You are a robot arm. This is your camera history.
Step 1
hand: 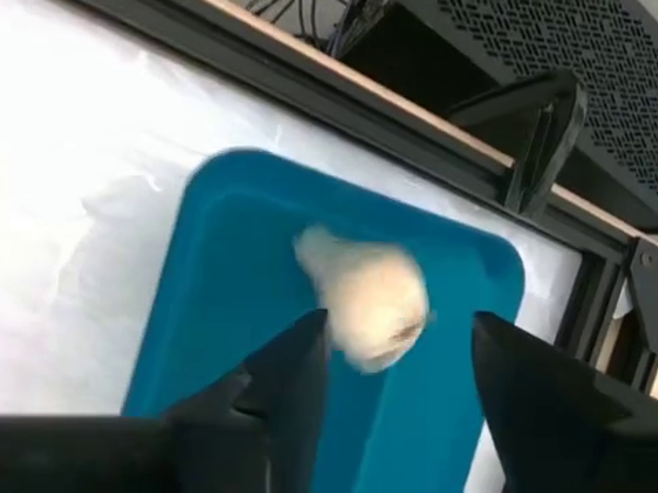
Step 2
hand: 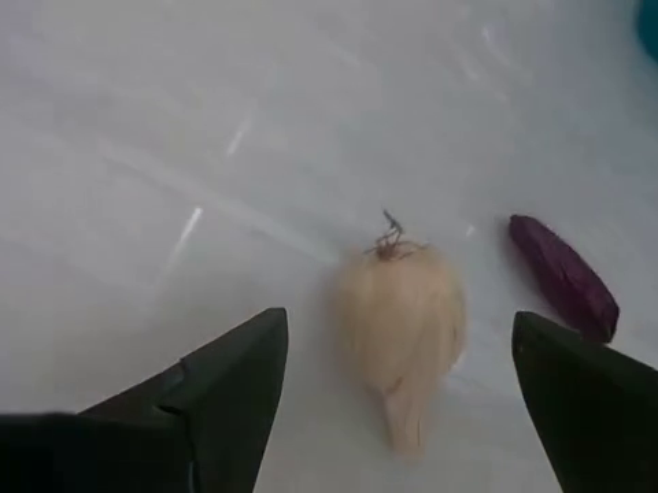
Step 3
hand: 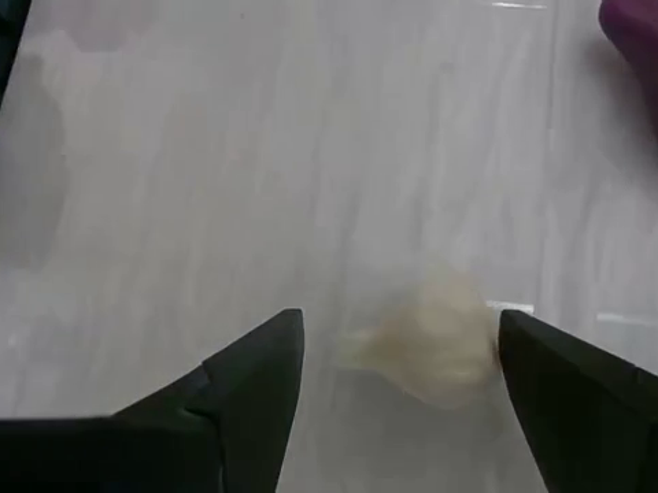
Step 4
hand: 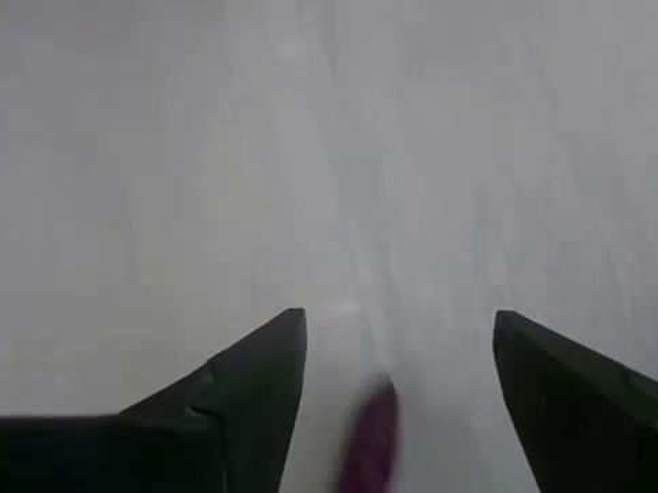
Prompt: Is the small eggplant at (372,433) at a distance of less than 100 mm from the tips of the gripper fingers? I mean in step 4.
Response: yes

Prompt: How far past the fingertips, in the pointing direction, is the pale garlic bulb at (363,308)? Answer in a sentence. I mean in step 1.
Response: It's 55 mm.

